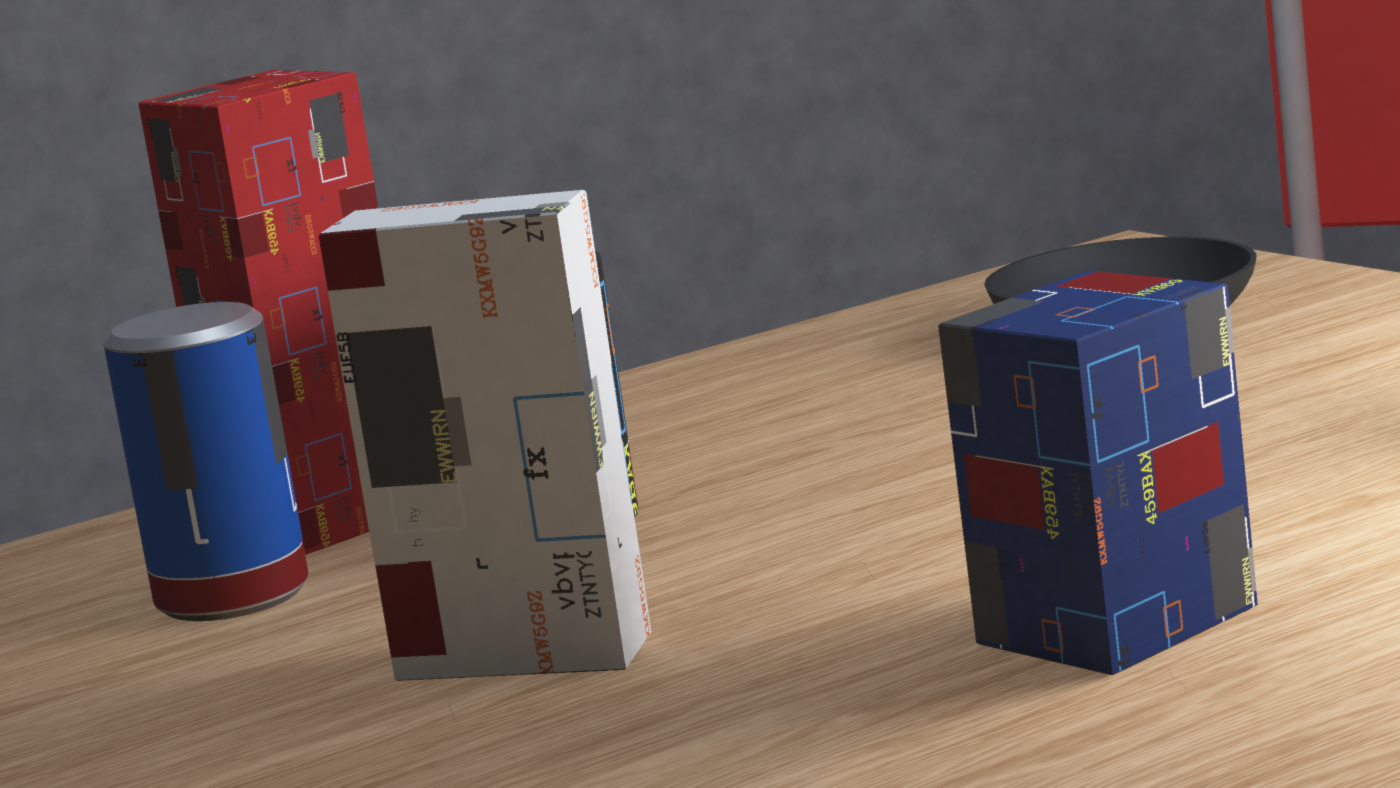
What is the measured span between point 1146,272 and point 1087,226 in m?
3.21

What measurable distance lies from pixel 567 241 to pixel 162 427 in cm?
23.0

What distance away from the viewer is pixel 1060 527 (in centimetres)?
103.4

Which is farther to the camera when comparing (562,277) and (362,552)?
(362,552)

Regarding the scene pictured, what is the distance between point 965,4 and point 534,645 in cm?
355.8

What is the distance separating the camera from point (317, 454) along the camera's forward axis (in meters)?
1.31

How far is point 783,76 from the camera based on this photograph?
177.17 inches

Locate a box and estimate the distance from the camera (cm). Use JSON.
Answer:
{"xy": [488, 436], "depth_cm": 109.5}

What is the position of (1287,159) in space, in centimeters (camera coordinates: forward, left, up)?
(275.2, -54.2, 21.6)

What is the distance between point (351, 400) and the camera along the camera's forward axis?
1104mm

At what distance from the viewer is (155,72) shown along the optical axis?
4.19 meters

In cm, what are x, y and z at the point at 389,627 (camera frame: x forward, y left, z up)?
(112.6, 11.7, -8.8)

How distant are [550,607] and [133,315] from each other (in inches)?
127.42

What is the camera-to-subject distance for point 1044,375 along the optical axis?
102.0 centimetres

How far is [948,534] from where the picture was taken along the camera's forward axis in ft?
3.98

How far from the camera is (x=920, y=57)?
456.7 cm

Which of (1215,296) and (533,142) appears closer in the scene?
(1215,296)

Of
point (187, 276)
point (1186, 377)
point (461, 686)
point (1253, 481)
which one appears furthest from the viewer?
point (187, 276)
